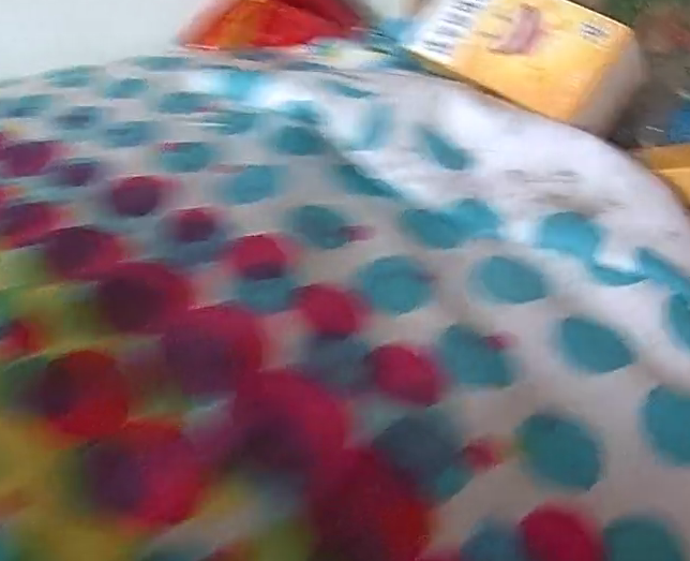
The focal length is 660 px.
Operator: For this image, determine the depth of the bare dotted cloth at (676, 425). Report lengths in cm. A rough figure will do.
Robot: 16 cm
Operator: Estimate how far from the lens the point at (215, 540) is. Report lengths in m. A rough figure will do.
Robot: 0.13 m
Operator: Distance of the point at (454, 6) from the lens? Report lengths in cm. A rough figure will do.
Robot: 27 cm
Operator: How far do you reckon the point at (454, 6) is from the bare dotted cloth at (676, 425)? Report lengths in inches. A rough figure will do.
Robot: 8 in
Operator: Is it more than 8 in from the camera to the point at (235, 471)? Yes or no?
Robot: no
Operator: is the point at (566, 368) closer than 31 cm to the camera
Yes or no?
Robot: yes
